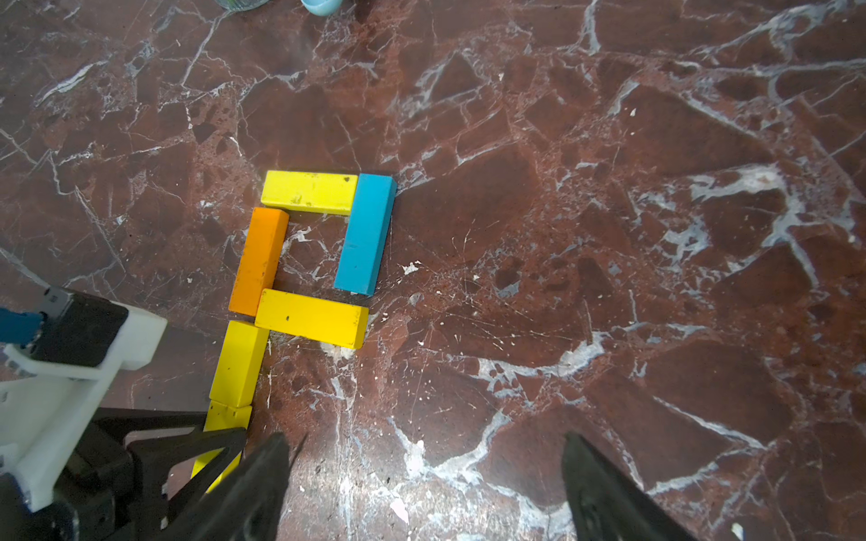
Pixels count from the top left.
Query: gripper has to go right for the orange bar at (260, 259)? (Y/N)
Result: N.
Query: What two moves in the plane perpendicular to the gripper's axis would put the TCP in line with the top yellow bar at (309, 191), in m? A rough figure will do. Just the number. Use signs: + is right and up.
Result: -0.10, 0.03
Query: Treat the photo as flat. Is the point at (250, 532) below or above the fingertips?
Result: Below.
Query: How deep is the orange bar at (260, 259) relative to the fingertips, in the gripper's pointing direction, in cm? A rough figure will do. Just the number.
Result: 17
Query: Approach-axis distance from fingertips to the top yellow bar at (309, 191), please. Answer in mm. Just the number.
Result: 198
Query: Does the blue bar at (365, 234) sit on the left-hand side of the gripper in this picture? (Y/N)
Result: Y.
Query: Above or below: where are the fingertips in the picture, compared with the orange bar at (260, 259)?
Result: Below.
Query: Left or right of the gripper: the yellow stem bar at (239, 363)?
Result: left
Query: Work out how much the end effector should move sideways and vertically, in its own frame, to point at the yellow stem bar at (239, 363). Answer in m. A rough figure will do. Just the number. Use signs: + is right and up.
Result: -0.15, -0.08
